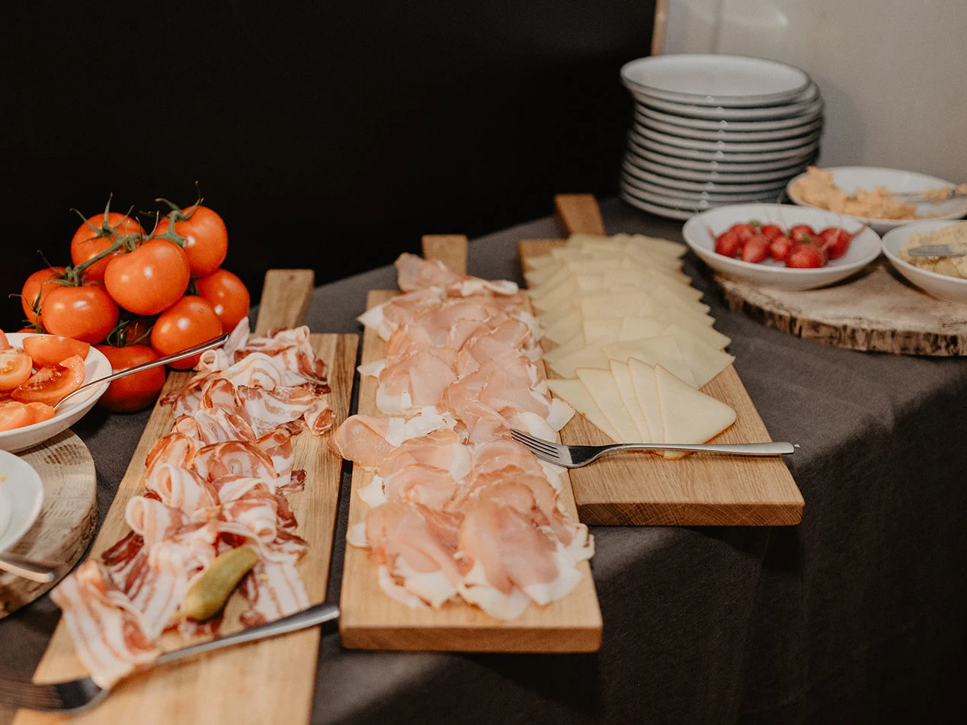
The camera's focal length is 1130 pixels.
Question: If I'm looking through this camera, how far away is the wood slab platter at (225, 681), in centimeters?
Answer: 61.2 cm

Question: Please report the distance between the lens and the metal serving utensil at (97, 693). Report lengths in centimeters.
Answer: 60.4 cm

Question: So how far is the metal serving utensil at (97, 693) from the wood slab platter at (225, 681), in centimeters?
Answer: 6.8 cm

